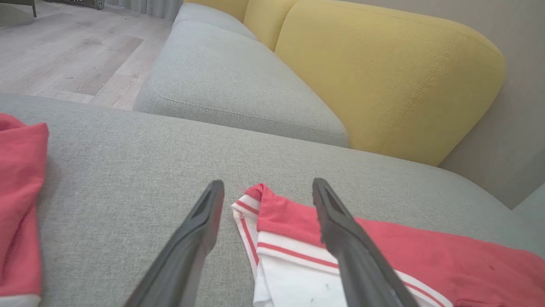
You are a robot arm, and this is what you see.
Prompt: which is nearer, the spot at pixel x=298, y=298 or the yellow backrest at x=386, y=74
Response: spot at pixel x=298, y=298

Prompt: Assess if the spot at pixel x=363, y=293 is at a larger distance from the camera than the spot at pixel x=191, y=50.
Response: no

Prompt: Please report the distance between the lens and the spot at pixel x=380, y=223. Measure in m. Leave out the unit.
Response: 0.242

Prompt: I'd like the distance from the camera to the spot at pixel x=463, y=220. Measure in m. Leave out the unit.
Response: 0.340

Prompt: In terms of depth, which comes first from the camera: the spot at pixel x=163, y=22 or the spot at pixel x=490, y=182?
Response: spot at pixel x=490, y=182

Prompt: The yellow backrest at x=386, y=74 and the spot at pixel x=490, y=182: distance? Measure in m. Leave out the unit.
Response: 0.436

